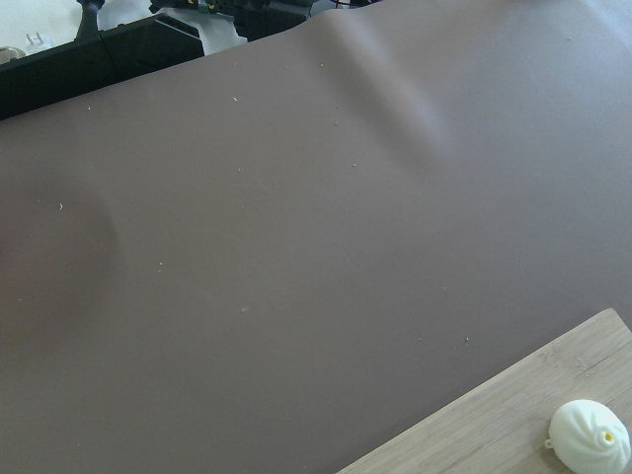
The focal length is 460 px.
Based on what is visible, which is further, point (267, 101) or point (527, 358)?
point (267, 101)

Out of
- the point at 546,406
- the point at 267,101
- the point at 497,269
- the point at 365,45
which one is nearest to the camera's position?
the point at 546,406

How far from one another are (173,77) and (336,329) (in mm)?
351

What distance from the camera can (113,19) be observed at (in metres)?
0.708

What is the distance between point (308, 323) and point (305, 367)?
41 mm

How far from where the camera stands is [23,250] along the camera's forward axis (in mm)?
443

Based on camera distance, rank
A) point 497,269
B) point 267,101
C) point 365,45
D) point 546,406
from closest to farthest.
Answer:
point 546,406
point 497,269
point 267,101
point 365,45

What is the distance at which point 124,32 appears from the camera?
0.504 meters

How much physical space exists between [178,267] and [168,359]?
88mm

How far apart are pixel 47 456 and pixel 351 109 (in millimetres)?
449

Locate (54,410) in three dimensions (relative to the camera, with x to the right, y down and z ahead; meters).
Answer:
(-0.221, 0.144, 0.386)

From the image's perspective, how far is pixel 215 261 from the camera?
449 mm

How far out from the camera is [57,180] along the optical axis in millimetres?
477

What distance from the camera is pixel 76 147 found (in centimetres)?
49.4

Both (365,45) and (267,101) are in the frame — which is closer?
(267,101)

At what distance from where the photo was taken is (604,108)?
555 mm

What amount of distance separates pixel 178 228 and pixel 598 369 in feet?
1.363

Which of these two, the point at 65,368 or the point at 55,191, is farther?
the point at 55,191

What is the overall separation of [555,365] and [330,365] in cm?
20.2

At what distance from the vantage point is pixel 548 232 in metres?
0.481

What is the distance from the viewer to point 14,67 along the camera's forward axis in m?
0.471

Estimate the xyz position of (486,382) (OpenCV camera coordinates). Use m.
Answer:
(0.149, 0.126, 0.404)

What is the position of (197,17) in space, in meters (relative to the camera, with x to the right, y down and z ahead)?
(-0.184, -0.343, 0.708)
